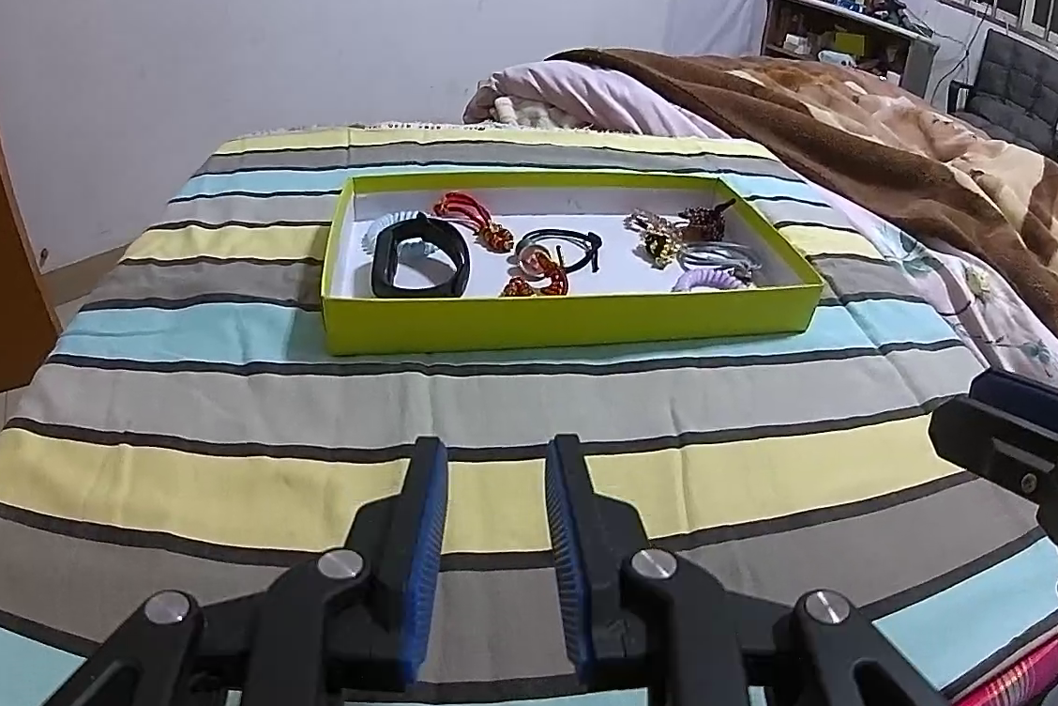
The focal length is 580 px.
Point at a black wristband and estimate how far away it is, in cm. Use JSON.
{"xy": [420, 228], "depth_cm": 34.2}
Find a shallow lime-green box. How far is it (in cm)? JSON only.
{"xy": [624, 304], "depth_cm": 27.9}
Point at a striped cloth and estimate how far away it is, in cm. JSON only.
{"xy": [191, 439], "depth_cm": 22.4}
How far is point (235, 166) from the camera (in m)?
0.476
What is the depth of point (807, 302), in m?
0.300
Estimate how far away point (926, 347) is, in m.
0.300
